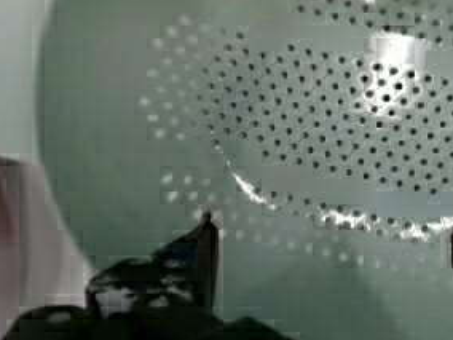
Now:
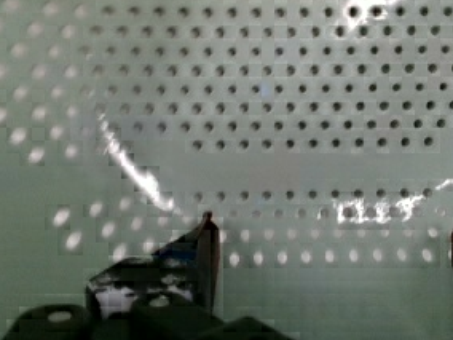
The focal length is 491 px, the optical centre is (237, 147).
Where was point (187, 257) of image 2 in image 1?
on the gripper
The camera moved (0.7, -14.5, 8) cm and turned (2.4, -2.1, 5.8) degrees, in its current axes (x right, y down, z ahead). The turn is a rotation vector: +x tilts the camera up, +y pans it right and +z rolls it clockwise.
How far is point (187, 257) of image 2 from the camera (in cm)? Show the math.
Match in image 1: it moves with the camera, so can't triangulate
Estimated depth: about 12.7 cm
